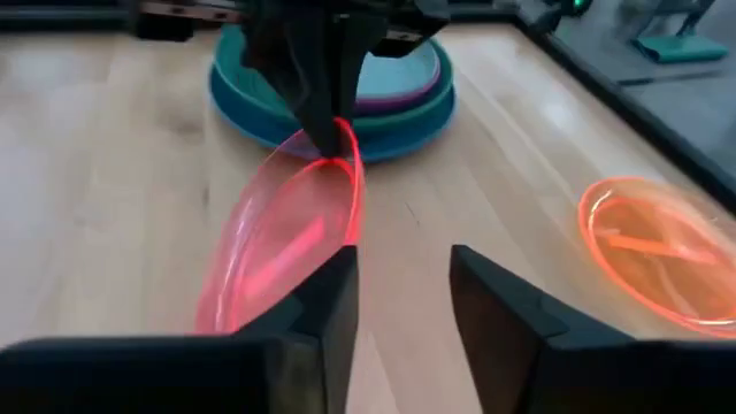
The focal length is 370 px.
In this image, is the spot at (x=329, y=395) over 4 centimeters away from the camera?
yes
Can you tell how far the spot at (x=661, y=101) is from the camera? Reply in plain English.
The camera sees the spot at (x=661, y=101) at a depth of 243.9 centimeters.
Between the spot at (x=538, y=275) and the spot at (x=704, y=77), which is nearer the lens? Reply in plain English.
Looking at the spot at (x=704, y=77) and the spot at (x=538, y=275), the camera sits closer to the spot at (x=538, y=275).
Depth to the spot at (x=30, y=186), please. Reply in plain English.
The estimated depth of the spot at (x=30, y=186) from the camera is 28.4 centimeters.
how far apart the spot at (x=213, y=163) and the spot at (x=401, y=214)
Reply in plain English.
The spot at (x=401, y=214) lies at a distance from the spot at (x=213, y=163) of about 16.7 centimeters.
Measure the straight-line distance from the spot at (x=661, y=101) to the spot at (x=538, y=275). Reply in plain English.
From the spot at (x=661, y=101) to the spot at (x=538, y=275) it is 291.0 centimeters.
I want to know how far the spot at (x=401, y=214) is from the camera. Reply in plain English.
The depth at the spot at (x=401, y=214) is 30.9 centimeters.
